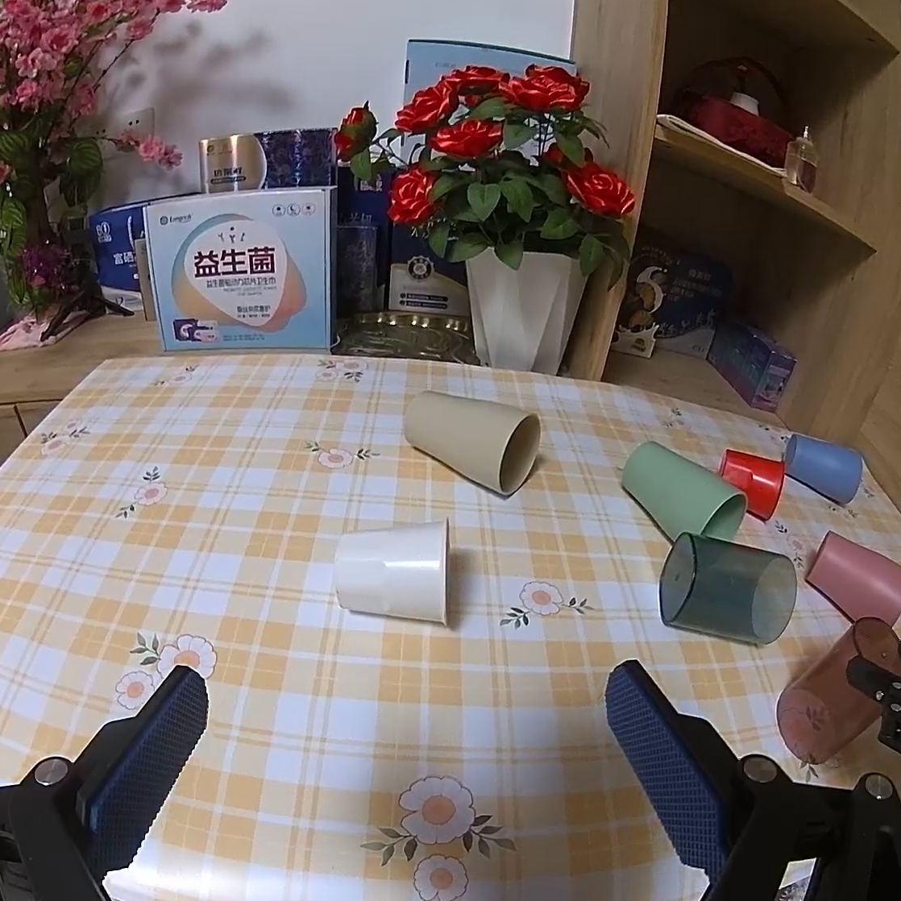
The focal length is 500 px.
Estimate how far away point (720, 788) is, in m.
0.062
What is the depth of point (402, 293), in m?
0.792
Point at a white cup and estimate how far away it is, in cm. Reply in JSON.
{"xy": [393, 571], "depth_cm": 28.1}
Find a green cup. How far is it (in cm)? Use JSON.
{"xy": [680, 487], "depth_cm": 35.7}
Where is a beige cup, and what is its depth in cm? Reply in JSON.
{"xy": [475, 450], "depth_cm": 38.5}
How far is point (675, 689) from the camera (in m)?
0.281
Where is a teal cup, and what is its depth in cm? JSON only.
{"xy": [729, 588], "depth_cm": 27.9}
